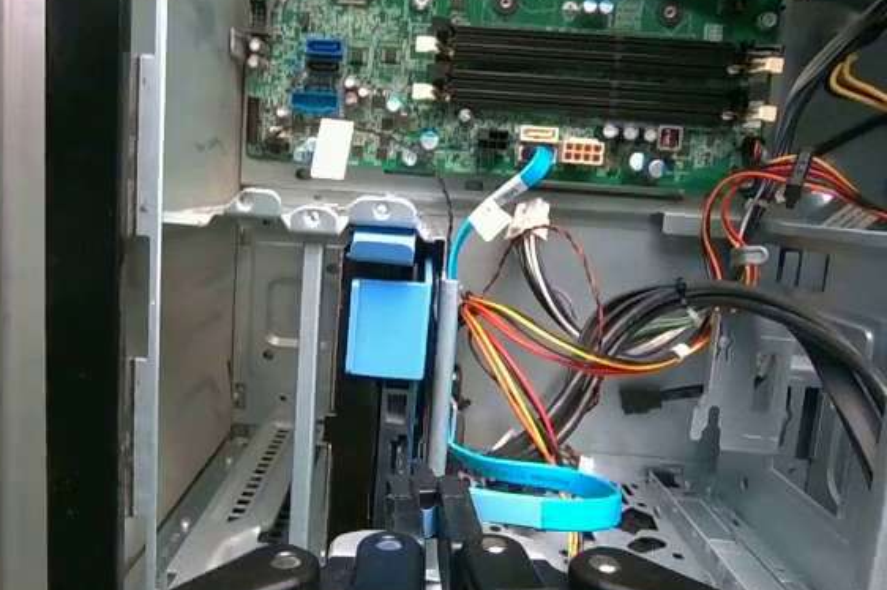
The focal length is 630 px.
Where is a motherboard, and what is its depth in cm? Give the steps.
Pixel: (450, 24)
Opposite edges: (251, 18), (777, 37)
Apparent size = sqrt((777 - 251)**2 + (37 - 18)**2) = 526 px
Real size ~ 24.1 cm
Distance from the camera = focal length * real size / apparent size = 630 * 24.1 / 526 = 28.9 cm
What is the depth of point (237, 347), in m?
0.329
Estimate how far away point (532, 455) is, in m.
0.254
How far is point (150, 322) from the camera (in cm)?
16.0
